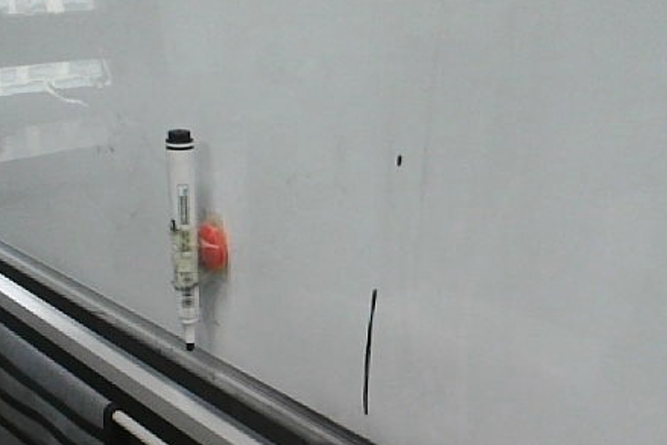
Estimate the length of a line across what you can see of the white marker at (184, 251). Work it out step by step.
Real size ~ 13.5 cm
Edge pixels: (179, 129), (188, 349)
Size in the image = sqrt((188 - 179)**2 + (349 - 129)**2) = 220 px
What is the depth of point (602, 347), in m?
0.28
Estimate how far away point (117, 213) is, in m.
0.52
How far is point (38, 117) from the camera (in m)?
0.57
